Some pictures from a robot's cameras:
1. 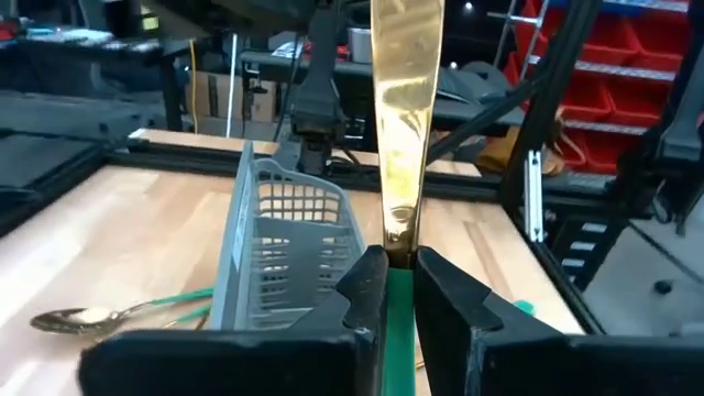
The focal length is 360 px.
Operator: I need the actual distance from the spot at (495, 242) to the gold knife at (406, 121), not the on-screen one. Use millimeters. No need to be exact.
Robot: 507 millimeters
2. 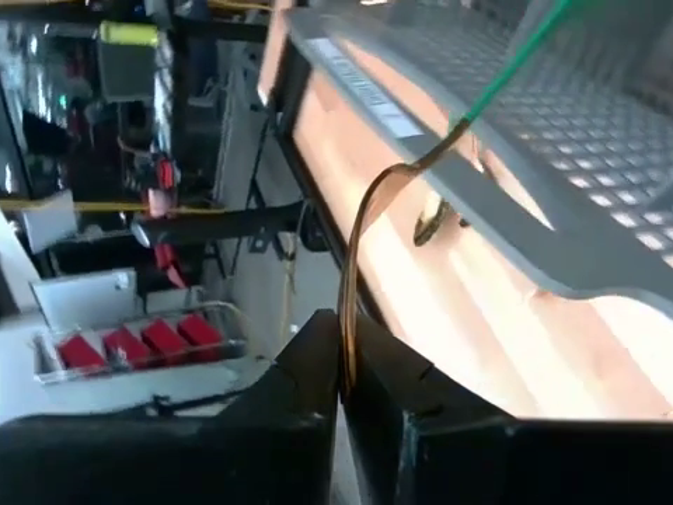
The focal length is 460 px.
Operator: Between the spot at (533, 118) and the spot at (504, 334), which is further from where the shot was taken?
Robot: the spot at (504, 334)
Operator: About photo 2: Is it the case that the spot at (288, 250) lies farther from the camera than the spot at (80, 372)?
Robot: no
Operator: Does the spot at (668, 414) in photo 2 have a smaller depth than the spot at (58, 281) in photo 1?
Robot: yes
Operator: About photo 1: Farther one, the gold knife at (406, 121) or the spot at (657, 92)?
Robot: the spot at (657, 92)
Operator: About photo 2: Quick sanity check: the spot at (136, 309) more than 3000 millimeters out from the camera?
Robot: yes
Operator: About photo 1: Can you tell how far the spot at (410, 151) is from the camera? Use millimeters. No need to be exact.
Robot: 100 millimeters
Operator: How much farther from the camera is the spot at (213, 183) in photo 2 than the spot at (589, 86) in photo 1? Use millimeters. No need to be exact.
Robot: 2163 millimeters
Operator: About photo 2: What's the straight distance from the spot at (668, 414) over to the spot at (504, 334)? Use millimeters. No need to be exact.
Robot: 130 millimeters
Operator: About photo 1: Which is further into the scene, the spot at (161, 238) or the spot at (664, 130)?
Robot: the spot at (664, 130)
